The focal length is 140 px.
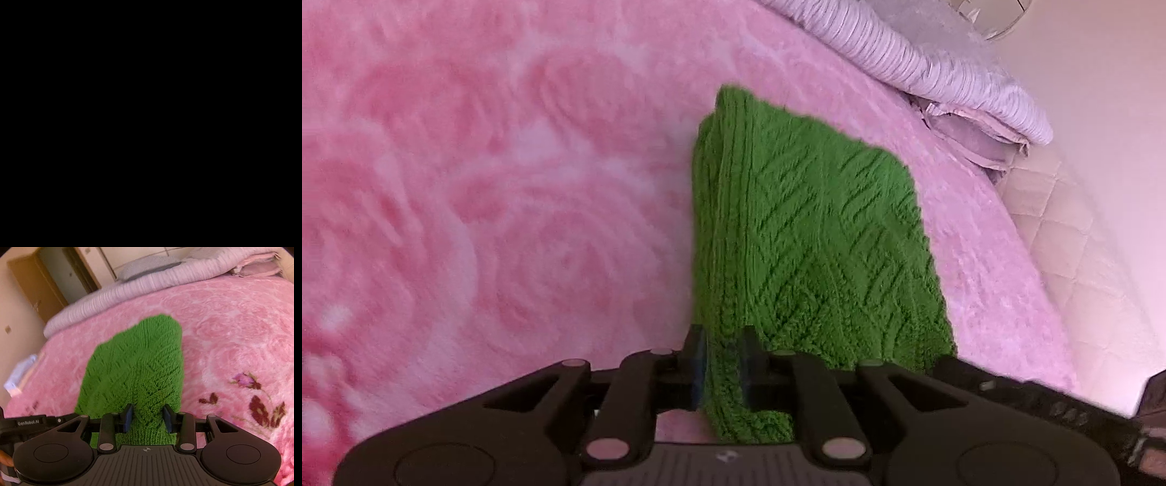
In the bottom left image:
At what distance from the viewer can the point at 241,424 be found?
0.125m

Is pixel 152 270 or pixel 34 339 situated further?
pixel 34 339

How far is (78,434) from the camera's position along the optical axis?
0.064 m

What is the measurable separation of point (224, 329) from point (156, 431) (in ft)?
0.860

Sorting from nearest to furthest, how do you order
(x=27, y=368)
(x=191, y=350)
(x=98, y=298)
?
(x=191, y=350) → (x=27, y=368) → (x=98, y=298)

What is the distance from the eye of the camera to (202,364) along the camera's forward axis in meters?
0.214

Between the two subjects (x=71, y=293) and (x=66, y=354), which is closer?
(x=66, y=354)

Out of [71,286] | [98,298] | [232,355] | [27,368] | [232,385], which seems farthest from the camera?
[71,286]

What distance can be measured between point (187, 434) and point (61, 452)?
0.213ft

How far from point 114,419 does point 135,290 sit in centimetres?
75.7

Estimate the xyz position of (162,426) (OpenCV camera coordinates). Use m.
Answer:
(0.017, 0.048, 0.122)

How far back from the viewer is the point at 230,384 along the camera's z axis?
167 mm

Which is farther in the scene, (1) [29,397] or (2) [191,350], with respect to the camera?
(1) [29,397]

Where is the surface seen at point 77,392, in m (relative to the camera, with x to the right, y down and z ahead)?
(-0.163, 0.041, 0.306)

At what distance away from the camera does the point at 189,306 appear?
1.306ft

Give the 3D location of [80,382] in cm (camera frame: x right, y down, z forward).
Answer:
(-16.8, 1.8, 33.2)

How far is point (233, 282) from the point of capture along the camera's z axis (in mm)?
424

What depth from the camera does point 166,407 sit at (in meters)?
0.117

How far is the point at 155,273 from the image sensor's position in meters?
0.598

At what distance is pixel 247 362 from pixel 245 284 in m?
0.515

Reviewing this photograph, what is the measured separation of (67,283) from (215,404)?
2922 millimetres

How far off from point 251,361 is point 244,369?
0.026m

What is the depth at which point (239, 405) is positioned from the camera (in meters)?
0.142
